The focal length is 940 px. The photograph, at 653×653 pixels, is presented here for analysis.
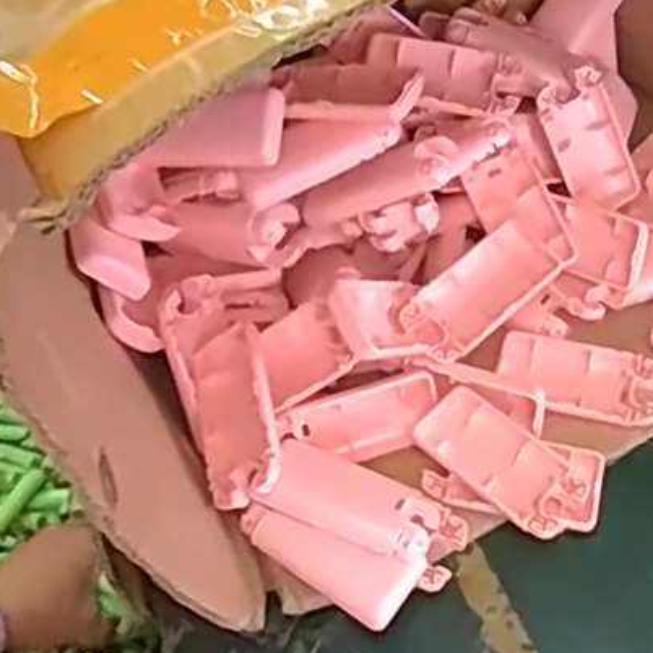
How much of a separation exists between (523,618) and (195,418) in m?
0.20

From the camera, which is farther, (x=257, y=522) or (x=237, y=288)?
(x=237, y=288)

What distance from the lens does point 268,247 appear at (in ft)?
1.76

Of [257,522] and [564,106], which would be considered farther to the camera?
[564,106]

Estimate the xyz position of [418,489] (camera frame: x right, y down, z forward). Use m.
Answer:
(0.050, 0.086, 0.509)

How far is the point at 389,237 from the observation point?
550 millimetres

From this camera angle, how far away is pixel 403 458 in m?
0.54

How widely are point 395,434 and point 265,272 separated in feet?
0.39

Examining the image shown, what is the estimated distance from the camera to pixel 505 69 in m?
0.55

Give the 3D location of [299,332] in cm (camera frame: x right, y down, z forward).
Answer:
(-1.4, 0.2, 52.5)

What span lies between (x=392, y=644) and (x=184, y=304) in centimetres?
20.8

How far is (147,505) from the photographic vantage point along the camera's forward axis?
0.42 meters

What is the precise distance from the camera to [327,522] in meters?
0.49

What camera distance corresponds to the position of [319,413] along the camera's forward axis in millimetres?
546

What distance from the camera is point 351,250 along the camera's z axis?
596mm

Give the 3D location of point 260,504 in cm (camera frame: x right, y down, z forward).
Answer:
(-3.2, 8.9, 50.3)

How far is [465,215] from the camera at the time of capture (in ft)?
1.88

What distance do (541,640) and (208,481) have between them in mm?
187

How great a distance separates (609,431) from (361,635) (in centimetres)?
17.2

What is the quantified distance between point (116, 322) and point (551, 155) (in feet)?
0.89
